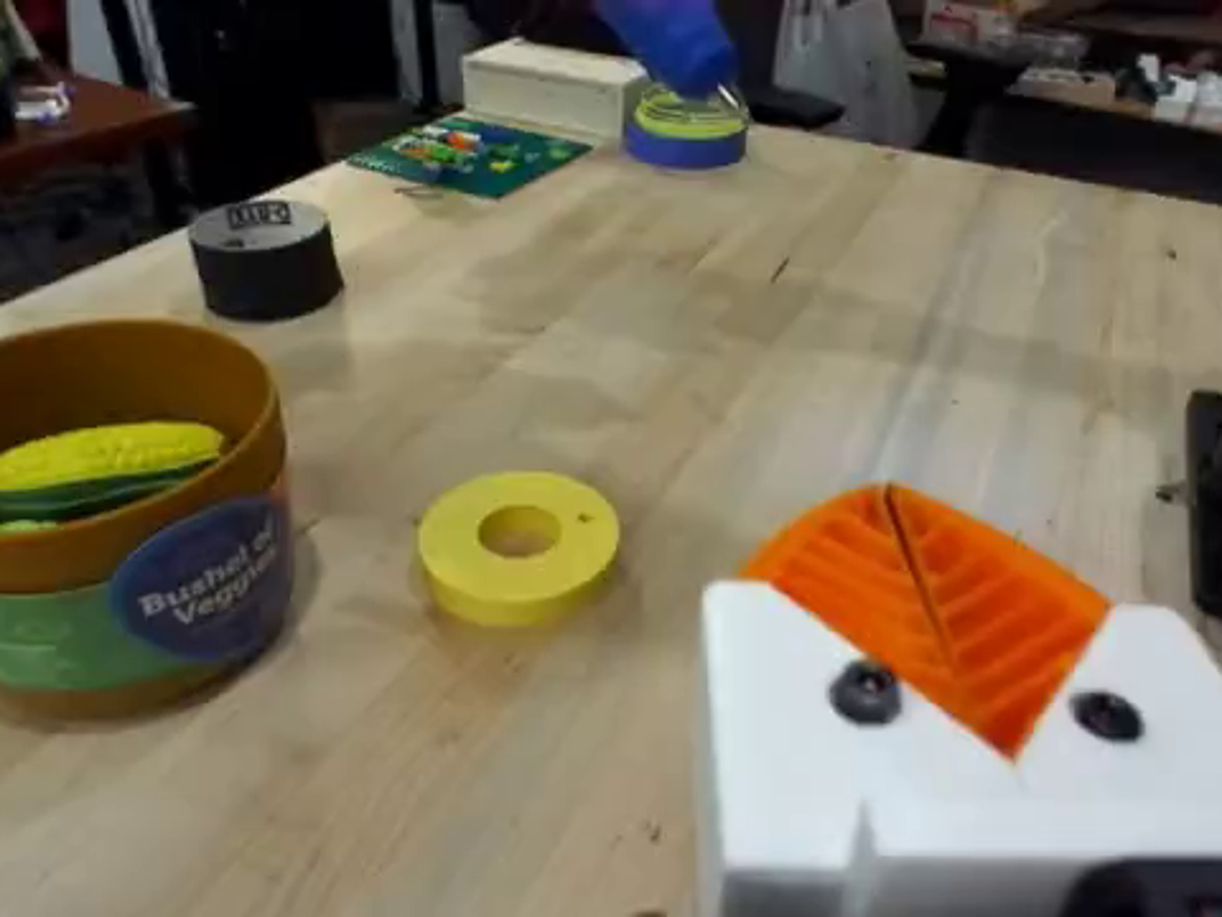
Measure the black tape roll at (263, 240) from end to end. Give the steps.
Physical size ≈ 8.3 cm
Opposite edges: (199, 277), (332, 243)
Size in the image = √((332 - 199)² + (277 - 243)²) = 137 px
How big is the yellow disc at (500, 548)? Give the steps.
Physical size ≈ 8.6 cm
Opposite edges: (418, 548), (617, 548)
Size in the image = 617 - 418 = 199 px
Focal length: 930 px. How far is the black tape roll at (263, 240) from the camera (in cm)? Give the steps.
Distance from the camera = focal length · physical size / size in the image = 930 · 8.3 / 137 = 56.3 cm
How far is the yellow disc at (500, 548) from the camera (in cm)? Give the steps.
Distance from the camera = focal length · physical size / size in the image = 930 · 8.6 / 199 = 40.2 cm
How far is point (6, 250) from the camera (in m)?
2.714
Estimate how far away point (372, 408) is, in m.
0.514
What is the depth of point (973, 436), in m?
0.519
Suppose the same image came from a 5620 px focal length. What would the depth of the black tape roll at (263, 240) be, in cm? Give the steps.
Distance from the camera = focal length · physical size / size in the image = 5620 · 8.3 / 137 = 340.5 cm
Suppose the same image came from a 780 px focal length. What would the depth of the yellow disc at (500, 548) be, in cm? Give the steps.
Distance from the camera = focal length · physical size / size in the image = 780 · 8.6 / 199 = 33.7 cm
